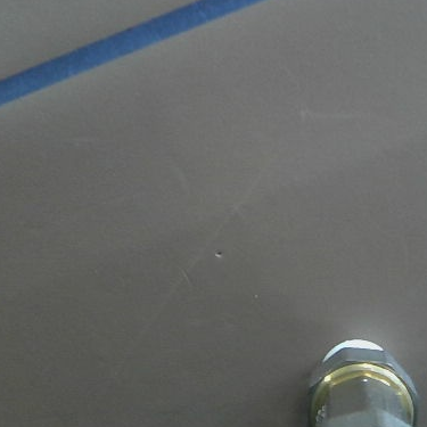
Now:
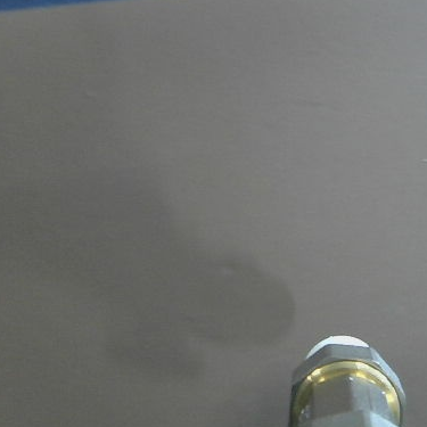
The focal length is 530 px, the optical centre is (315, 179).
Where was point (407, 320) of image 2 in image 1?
out of view
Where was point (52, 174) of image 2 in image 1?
out of view
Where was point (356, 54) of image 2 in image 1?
out of view
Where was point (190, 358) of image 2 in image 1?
out of view
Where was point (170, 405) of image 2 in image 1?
out of view
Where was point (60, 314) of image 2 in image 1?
out of view
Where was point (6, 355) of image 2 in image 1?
out of view
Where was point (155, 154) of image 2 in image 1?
out of view
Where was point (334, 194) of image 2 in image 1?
out of view
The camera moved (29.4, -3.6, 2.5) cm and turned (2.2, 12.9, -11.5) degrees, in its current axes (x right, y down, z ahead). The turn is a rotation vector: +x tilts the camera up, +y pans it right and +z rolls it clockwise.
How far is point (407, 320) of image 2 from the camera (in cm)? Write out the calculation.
Same point in image 1: out of view, so can't triangulate
Estimated depth ≈ 27.0 cm
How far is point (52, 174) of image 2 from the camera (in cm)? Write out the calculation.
Same point in image 1: out of view, so can't triangulate
Estimated depth ≈ 23.5 cm
